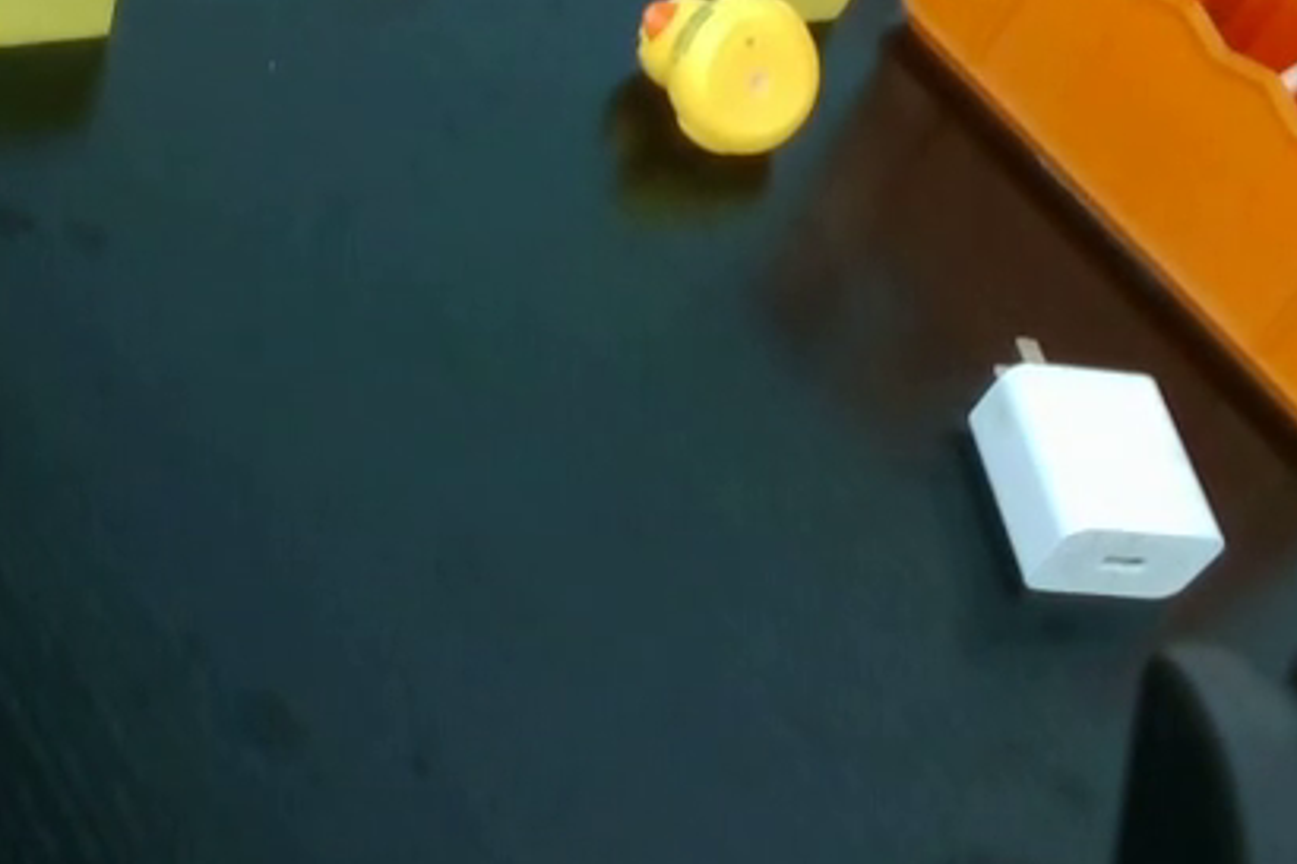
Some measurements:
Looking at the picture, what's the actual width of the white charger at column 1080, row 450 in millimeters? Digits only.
50
